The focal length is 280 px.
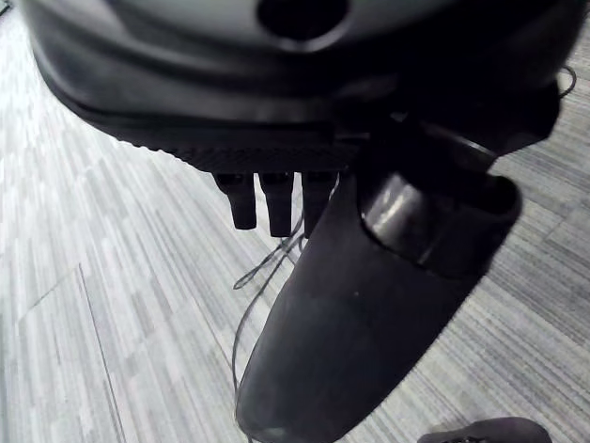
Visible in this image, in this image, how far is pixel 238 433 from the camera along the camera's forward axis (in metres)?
0.567

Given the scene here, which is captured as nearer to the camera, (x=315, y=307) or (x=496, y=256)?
(x=315, y=307)

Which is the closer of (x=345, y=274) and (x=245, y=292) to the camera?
(x=345, y=274)

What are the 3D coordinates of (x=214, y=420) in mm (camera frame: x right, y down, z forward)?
(-170, 423, 600)

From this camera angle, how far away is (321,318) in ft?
0.231

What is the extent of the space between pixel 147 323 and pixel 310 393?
2.872 ft

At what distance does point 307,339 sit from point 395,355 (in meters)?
0.022

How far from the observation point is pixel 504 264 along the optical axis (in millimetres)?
475

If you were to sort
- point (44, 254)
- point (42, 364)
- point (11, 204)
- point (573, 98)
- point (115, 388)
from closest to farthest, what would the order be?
point (573, 98), point (115, 388), point (42, 364), point (44, 254), point (11, 204)

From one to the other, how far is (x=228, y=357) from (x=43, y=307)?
84.5 centimetres

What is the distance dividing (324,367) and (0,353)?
1508mm

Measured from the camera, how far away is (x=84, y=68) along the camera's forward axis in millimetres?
47

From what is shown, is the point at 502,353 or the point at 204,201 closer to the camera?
the point at 502,353

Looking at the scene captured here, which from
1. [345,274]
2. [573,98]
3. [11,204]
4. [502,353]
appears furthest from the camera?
[11,204]

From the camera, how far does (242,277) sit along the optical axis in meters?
0.742

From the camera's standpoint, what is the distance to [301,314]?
0.075 metres

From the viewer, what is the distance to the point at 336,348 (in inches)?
2.79

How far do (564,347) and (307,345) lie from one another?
1.759 ft

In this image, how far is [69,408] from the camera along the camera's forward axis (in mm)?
790

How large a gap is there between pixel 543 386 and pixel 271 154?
0.553 meters

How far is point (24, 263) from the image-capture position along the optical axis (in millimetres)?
1259

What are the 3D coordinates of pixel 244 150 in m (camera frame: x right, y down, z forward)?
(-0.011, -0.016, 0.065)

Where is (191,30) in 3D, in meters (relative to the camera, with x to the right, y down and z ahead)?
(-0.015, -0.027, 0.043)
